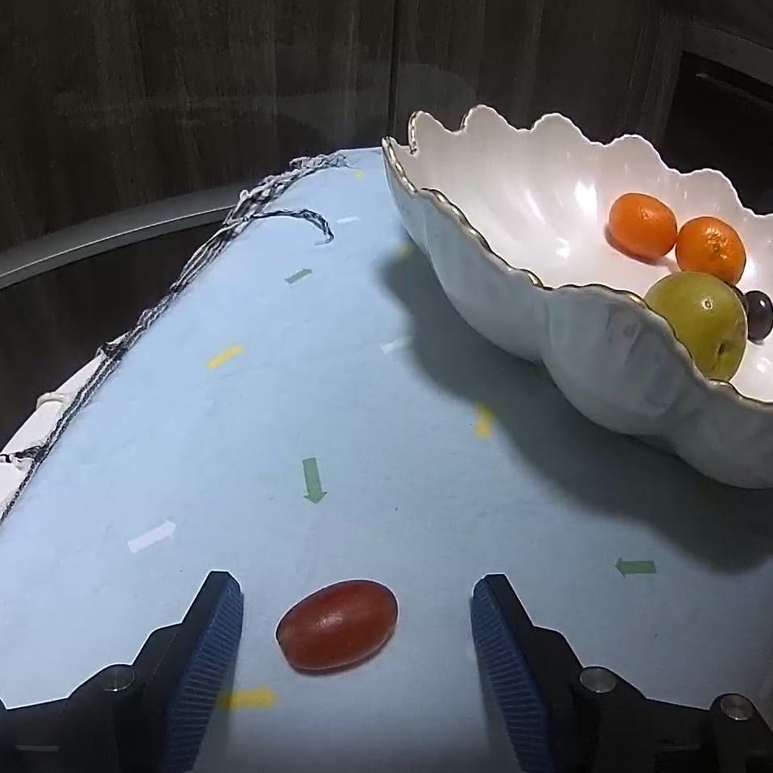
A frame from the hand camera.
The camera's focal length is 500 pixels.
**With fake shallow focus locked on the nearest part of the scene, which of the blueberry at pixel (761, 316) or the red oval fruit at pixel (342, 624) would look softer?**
The blueberry

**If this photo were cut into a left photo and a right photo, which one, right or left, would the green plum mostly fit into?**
Right

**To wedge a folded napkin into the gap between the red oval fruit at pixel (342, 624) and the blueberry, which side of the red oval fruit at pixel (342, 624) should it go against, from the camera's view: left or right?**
Right

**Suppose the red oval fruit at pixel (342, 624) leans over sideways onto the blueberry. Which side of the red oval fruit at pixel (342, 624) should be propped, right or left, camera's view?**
Right

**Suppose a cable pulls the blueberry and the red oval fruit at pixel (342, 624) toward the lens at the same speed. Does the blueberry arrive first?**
No

